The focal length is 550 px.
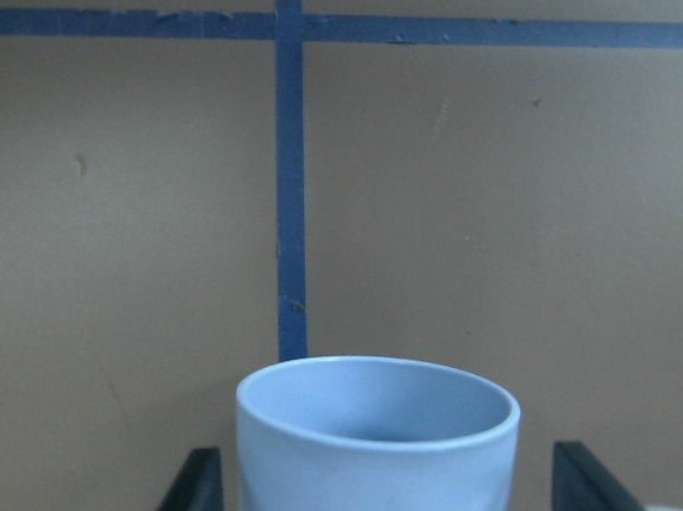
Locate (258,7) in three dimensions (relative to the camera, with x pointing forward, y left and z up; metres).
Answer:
(0.197, 0.030, 0.090)

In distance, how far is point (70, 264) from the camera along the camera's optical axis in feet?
0.622

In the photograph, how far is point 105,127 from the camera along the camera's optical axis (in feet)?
0.629

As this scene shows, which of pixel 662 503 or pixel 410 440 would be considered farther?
pixel 662 503

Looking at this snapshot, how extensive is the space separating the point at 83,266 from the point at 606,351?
0.193m

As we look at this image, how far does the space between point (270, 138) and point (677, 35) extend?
6.39 inches

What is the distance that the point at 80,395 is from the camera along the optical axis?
189 mm

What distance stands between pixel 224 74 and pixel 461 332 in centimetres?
12.7

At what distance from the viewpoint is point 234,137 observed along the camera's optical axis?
7.70 inches

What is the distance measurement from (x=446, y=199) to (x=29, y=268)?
14.9 centimetres

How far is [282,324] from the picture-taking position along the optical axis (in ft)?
0.641

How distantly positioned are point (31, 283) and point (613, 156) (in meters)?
0.217

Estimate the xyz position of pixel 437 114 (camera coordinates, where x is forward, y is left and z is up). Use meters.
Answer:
(0.202, -0.035, 0.052)

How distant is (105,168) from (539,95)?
0.161 meters

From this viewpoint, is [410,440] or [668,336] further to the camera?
[668,336]

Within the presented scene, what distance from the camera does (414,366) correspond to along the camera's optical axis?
191mm

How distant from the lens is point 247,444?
0.468 ft

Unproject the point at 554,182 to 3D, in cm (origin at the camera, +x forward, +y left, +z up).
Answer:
(20.5, -8.0, 2.8)

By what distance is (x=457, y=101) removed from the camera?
20.3cm

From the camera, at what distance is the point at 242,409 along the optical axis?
0.502 ft
